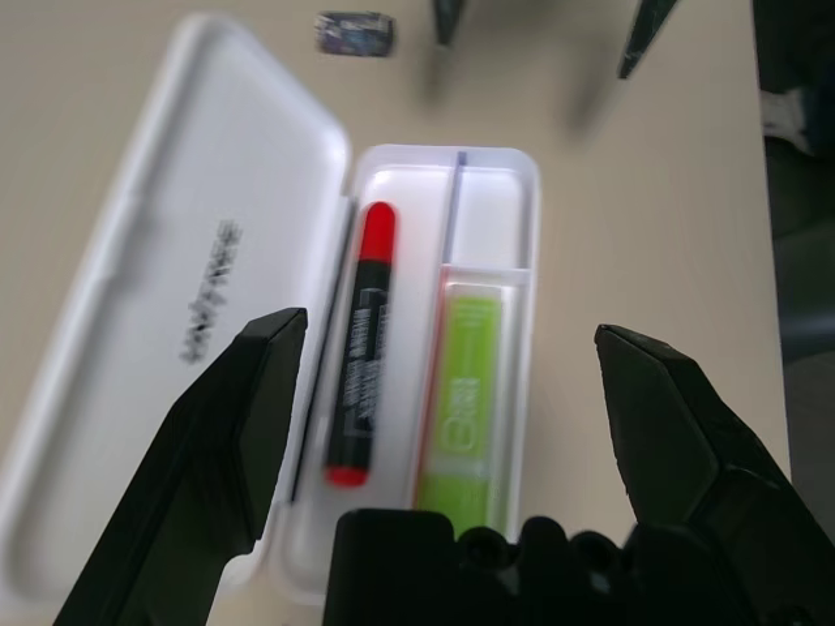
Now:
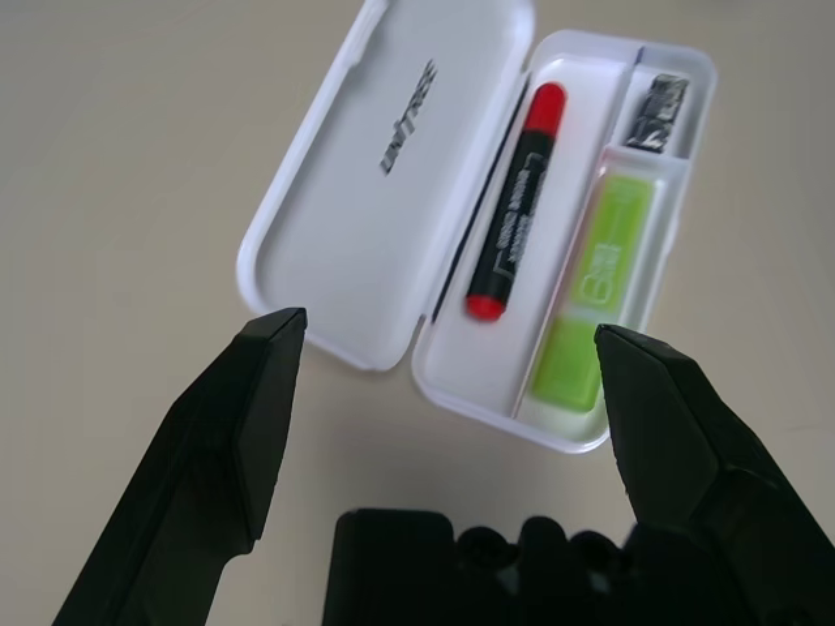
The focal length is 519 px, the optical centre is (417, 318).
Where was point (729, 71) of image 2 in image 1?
[553, 163]
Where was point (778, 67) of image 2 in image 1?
[596, 154]
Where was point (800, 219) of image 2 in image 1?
[649, 311]
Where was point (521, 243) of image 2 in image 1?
[373, 393]
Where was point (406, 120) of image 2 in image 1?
[210, 295]
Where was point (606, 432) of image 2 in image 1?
hidden
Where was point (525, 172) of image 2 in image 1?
[363, 312]
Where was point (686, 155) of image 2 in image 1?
[527, 264]
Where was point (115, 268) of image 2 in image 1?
out of view
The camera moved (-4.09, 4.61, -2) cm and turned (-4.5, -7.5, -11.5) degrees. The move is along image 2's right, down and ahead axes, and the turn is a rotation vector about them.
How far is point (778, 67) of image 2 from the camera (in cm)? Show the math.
Same point in image 1: (596, 154)
Lens distortion: small
Corrected for the turn = (596, 154) rotated by (4.5, 7.5, 11.5) degrees = (719, 147)
Parallax in y = 147 − 67 = 80 px
Pixels from centre = 147 − 318 = -171 px
Depth = (focal length × move down − pixels from centre × move ahead) ÷ parallax = (519 × 4.61 − (-171) × (-2)) ÷ 80 = (2392.59 − 342) ÷ 80 = 2050.59 ÷ 80 = 25.6 cm
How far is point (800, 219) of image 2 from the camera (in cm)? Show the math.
Same point in image 1: (649, 311)
Lens distortion: small
Corrected for the turn = (649, 311) rotated by (4.5, 7.5, 11.5) degrees = (736, 325)
Parallax in y = 325 − 219 = 106 px
Pixels from centre = 325 − 318 = 7 px
Depth = (focal length × move down − pixels from centre × move ahead) ÷ parallax = (519 × 4.61 − 7 × (-2)) ÷ 106 = (2392.59 − (-14)) ÷ 106 = 2406.59 ÷ 106 = 22.7 cm
